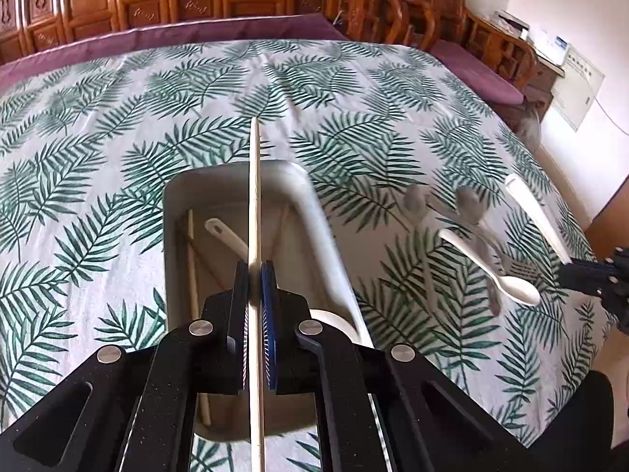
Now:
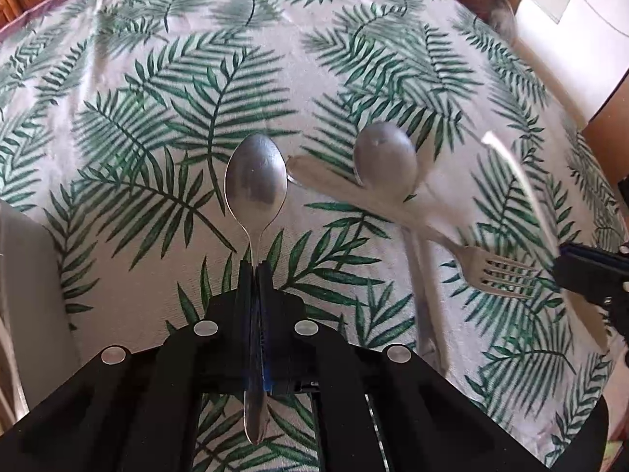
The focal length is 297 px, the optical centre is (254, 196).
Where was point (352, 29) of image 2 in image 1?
[444, 133]
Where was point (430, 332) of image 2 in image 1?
[491, 284]
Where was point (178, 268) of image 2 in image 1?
[383, 235]
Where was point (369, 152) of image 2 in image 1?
[463, 197]
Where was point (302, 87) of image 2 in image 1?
[425, 162]
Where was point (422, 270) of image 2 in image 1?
[485, 256]
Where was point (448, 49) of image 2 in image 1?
[493, 153]
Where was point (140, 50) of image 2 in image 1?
[324, 111]
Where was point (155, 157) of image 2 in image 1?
[359, 179]
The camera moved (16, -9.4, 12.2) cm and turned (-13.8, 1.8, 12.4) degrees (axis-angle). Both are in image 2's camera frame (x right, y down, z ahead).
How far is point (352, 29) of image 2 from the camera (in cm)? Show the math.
Same point in image 1: (444, 133)
Lens distortion: too large to triangulate
Estimated depth ≈ 24.4 cm
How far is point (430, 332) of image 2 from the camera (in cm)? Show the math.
Same point in image 1: (491, 284)
Lens distortion: too large to triangulate
Estimated depth ≈ 12.9 cm
